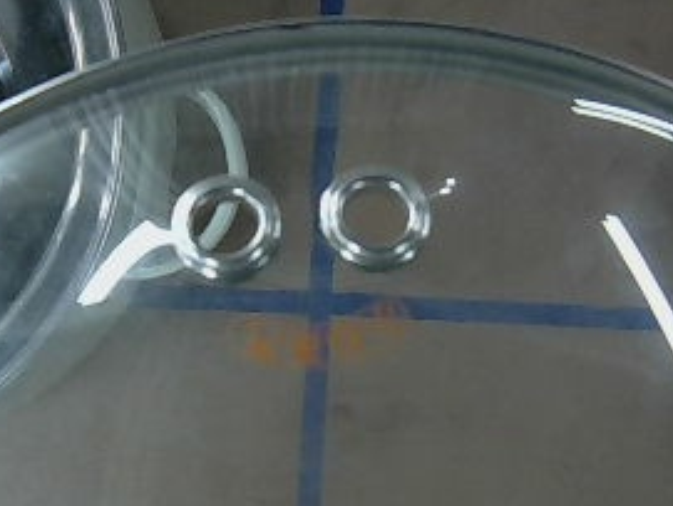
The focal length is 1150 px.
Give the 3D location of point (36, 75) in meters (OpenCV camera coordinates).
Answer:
(-0.114, -0.067, 0.441)

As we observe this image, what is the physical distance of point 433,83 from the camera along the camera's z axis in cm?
21.3

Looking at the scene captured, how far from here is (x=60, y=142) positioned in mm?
211

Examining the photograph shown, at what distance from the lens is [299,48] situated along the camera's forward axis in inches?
8.24

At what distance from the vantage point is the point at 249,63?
209mm

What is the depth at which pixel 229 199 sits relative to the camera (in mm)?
227

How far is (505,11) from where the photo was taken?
1.634 ft

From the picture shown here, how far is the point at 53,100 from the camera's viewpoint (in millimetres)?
207

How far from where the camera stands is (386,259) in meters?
0.239

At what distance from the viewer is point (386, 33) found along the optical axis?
208 mm
